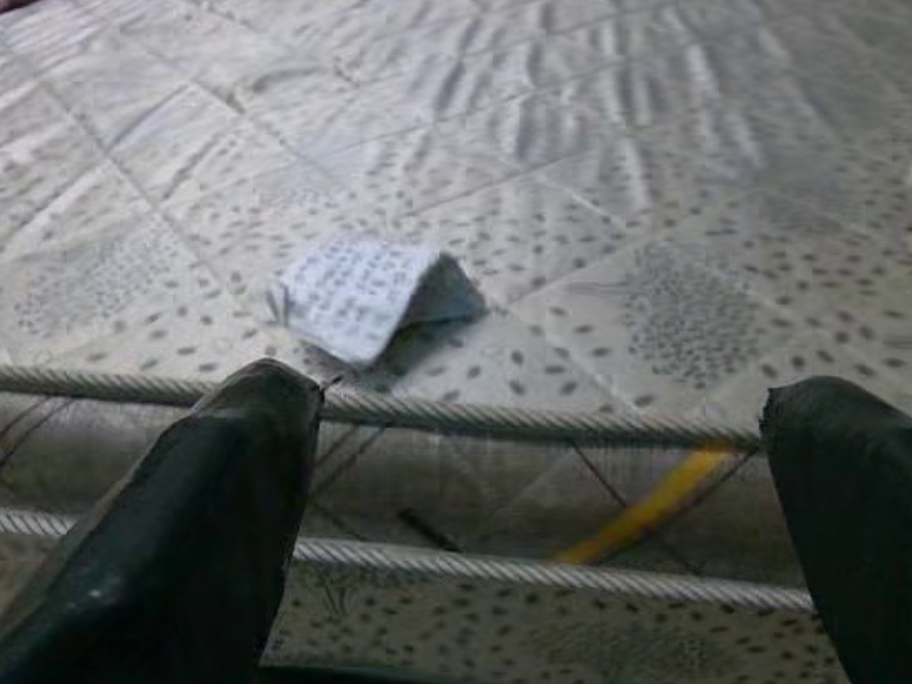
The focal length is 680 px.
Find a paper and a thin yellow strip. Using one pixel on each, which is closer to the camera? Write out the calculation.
Paper: at (356, 290), depth ≈ 29.2 cm
Thin yellow strip: at (694, 470), depth ≈ 26.5 cm
Depths: 26.5 < 29.2
Closer: thin yellow strip
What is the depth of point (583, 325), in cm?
31.2
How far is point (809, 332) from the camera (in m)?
0.308
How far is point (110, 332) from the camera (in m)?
0.318
